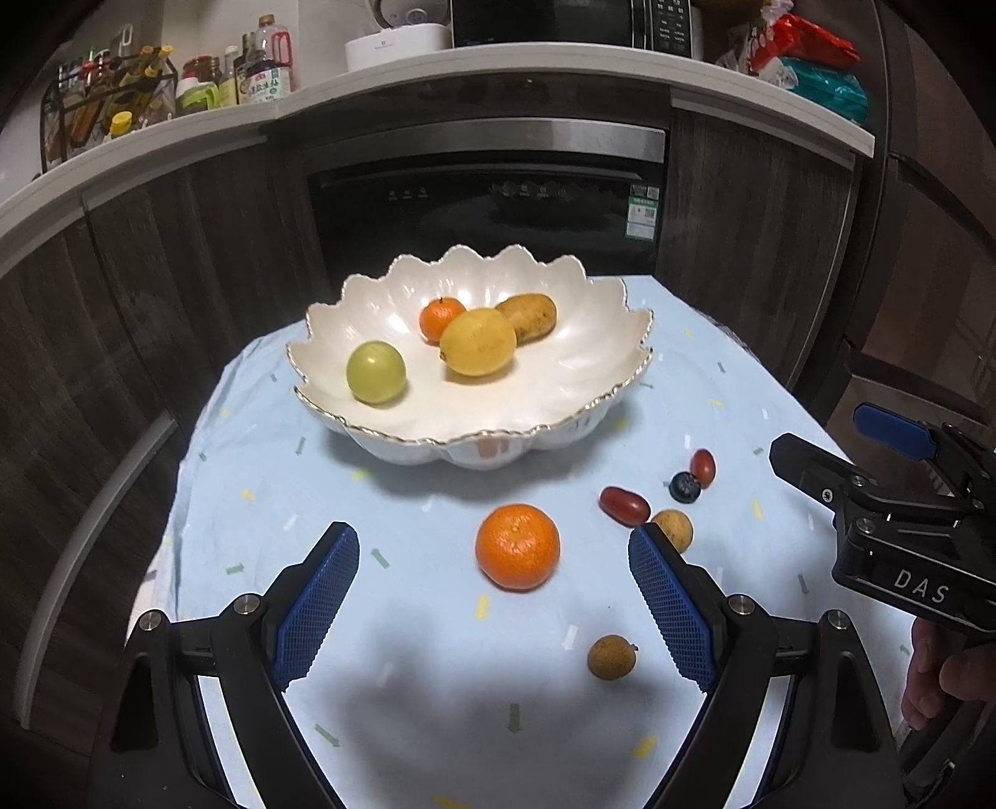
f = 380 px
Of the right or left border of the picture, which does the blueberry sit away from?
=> Left.
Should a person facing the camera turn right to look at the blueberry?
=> No.
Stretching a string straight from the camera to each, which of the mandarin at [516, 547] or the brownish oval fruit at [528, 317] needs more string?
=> The brownish oval fruit.
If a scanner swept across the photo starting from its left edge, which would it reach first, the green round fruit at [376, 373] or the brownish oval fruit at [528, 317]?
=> The green round fruit.
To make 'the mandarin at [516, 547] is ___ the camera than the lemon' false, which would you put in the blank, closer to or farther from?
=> Farther from.
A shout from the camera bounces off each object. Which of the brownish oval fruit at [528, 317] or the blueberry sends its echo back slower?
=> The brownish oval fruit.
